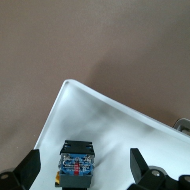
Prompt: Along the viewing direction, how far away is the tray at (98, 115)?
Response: The depth is 20 centimeters.

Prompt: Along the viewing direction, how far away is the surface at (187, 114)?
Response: The depth is 27 centimeters.

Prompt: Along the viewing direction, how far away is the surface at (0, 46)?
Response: The depth is 23 centimeters.

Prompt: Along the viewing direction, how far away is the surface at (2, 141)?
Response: The depth is 25 centimeters.

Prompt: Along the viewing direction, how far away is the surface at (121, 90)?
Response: The depth is 25 centimeters.

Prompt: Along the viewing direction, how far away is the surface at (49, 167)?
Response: The depth is 22 centimeters.

